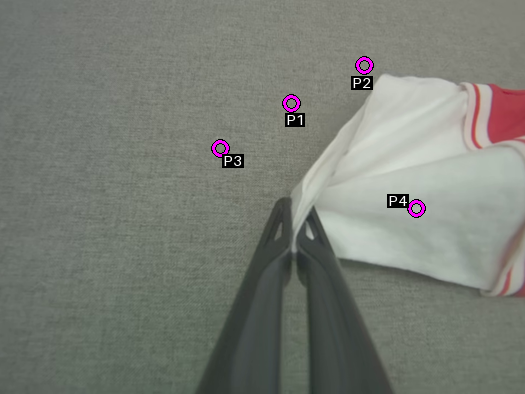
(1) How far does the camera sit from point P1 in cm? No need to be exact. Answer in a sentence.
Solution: The depth is 15 centimetres.
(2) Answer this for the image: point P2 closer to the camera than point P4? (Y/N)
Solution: N
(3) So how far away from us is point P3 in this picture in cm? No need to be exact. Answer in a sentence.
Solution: Point P3 sits about 14 centimetres away.
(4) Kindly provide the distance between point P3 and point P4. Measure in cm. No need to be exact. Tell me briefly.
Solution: Roughly 10 centimetres in a straight line.
